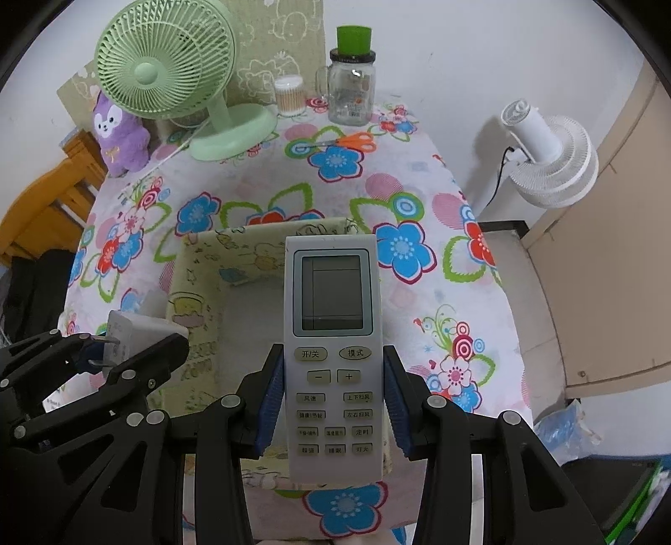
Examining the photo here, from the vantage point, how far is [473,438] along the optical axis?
0.062 m

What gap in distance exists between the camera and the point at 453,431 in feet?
0.198

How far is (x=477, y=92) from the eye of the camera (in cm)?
43.7

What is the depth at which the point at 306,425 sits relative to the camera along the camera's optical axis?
0.101 m

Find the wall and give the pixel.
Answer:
(440,63)

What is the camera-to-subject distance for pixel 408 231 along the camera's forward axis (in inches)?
12.13

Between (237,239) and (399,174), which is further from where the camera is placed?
(399,174)

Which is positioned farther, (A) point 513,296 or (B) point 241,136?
(A) point 513,296

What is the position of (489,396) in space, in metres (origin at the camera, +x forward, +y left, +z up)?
(0.231, -0.174, -0.122)

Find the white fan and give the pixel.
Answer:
[545,164]

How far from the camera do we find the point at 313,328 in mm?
111

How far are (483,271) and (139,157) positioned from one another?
0.638m

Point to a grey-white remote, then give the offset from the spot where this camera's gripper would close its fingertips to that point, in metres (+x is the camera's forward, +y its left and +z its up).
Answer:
(334, 336), offset (-0.019, 0.001, 0.015)

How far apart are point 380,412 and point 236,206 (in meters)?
0.322

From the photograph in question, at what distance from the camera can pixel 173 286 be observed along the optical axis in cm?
18.2

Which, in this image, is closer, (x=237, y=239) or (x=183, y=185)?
(x=237, y=239)

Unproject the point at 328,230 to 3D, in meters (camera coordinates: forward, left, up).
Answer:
(0.210, 0.004, 0.046)

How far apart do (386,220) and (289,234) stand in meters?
0.157

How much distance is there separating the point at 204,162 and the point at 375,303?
422 mm

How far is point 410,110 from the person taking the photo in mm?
421
